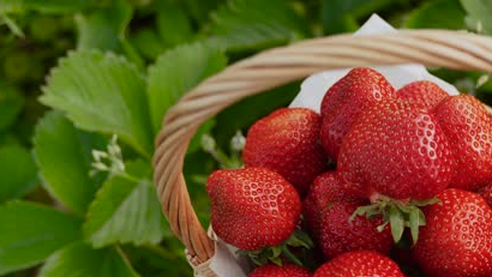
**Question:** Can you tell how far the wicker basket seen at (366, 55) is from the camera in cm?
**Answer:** From the viewpoint of this photo, the wicker basket seen at (366, 55) is 41 cm away.

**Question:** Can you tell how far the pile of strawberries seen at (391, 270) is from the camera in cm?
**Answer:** From the viewpoint of this photo, the pile of strawberries seen at (391, 270) is 47 cm away.

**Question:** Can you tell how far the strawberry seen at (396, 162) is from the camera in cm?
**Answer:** From the viewpoint of this photo, the strawberry seen at (396, 162) is 45 cm away.

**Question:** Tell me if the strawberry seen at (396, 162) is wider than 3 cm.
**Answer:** Yes.

